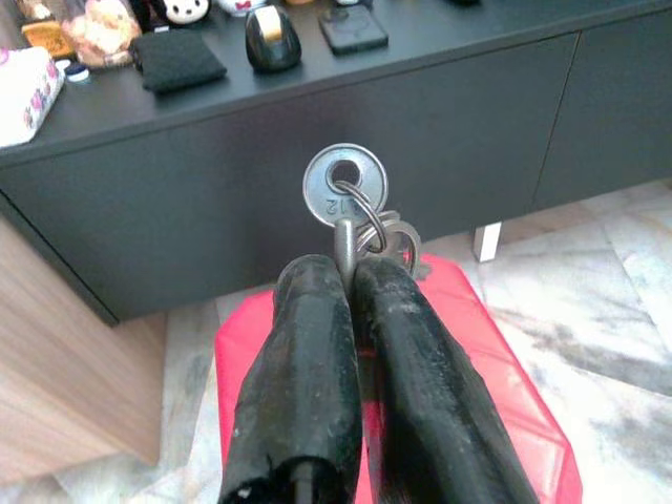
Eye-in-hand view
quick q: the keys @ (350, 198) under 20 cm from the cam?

yes

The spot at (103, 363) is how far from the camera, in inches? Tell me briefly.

From the viewpoint of this photo, the spot at (103, 363) is 27.3 in away.

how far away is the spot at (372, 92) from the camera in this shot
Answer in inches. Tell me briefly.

Seen from the camera, the spot at (372, 92) lies at a depth of 21.6 in.

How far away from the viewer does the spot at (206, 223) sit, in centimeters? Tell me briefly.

The spot at (206, 223) sits 63.1 cm from the camera.

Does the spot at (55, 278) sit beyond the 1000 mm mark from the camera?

no

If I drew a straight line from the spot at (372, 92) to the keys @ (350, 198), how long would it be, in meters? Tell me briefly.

The straight-line distance between the spot at (372, 92) and the keys @ (350, 198) is 0.482 m.

